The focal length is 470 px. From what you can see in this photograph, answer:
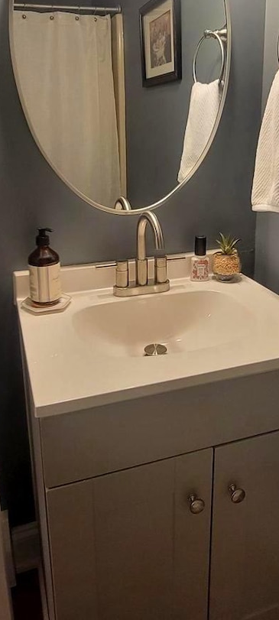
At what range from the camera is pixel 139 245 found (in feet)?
3.91

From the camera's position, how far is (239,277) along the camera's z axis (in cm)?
132

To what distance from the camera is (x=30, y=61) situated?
40.0 inches

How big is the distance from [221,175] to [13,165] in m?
0.58

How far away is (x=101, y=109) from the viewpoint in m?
1.10

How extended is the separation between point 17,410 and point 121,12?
108cm

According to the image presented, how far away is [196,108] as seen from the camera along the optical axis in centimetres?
119

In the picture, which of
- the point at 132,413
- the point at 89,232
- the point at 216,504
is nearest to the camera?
the point at 132,413

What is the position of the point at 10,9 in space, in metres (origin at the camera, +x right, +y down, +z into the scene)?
(-0.29, -0.68, 0.96)

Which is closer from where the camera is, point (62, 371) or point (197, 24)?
point (62, 371)

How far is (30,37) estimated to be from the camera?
1000 millimetres

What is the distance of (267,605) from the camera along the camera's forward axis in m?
1.18

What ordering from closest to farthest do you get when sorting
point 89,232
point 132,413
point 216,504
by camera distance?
1. point 132,413
2. point 216,504
3. point 89,232

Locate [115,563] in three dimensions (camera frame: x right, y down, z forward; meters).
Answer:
(-0.05, 0.46, 0.95)

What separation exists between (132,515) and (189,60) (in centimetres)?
106

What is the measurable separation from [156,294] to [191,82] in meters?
0.57

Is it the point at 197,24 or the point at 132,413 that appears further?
the point at 197,24

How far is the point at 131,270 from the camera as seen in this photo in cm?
123

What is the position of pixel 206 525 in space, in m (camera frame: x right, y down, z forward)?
(0.13, 0.41, 1.00)

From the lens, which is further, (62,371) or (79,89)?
(79,89)

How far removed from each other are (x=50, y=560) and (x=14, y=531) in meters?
0.60

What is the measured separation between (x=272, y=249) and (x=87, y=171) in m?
0.58

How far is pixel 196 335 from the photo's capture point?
121 centimetres
